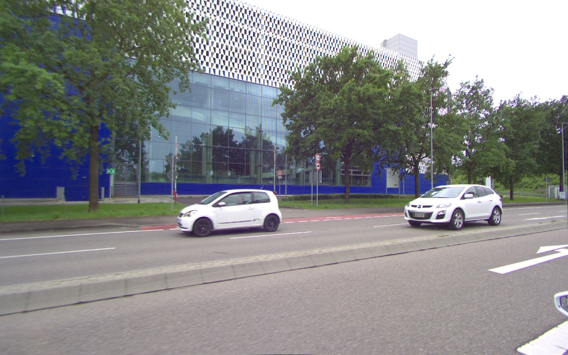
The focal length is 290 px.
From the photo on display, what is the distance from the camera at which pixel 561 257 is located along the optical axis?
6098 millimetres

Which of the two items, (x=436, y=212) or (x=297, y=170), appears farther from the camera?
(x=297, y=170)

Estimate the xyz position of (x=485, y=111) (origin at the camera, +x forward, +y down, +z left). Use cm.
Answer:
(3326, -748, -2279)

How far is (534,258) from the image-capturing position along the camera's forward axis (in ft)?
19.6

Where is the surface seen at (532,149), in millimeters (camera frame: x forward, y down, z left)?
(37248, -3745, -31517)

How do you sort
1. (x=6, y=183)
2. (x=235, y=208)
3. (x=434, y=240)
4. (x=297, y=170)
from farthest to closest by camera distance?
1. (x=297, y=170)
2. (x=6, y=183)
3. (x=235, y=208)
4. (x=434, y=240)

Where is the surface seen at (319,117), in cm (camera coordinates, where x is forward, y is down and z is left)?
(2239, -456, -257)

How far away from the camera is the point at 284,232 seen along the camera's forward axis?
945 cm

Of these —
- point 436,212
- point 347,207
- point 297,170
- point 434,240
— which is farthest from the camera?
point 297,170

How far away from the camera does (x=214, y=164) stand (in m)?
57.7

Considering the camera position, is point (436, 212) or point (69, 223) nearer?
point (436, 212)

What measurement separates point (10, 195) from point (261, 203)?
2835 centimetres

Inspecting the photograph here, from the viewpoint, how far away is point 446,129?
29.5 m

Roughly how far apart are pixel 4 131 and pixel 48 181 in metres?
5.21

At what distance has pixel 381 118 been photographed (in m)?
24.1

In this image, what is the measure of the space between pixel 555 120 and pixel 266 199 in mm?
53776

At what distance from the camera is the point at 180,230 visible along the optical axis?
10114mm

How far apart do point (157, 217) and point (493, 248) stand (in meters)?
13.1

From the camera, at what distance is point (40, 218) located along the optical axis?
12753mm

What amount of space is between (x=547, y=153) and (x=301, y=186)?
36.6 metres

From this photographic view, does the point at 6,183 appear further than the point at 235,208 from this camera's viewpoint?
Yes

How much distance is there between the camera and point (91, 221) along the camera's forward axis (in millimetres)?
12235

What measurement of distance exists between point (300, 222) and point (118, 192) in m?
27.6
